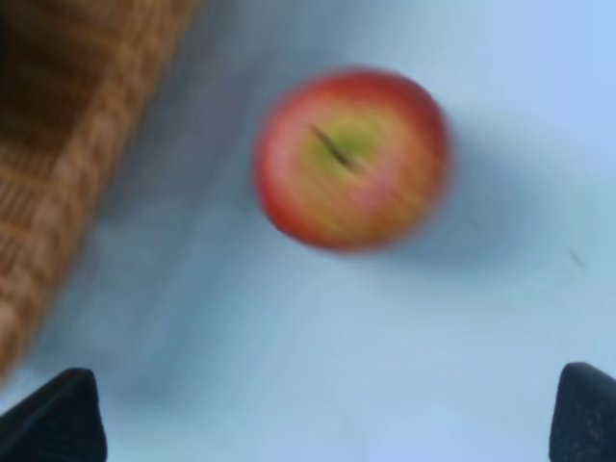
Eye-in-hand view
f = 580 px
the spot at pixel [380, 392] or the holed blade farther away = No holed blade in this image
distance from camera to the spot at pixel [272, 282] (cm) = 29.5
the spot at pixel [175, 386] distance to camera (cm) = 29.9
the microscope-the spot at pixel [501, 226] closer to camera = Can't see any microscope
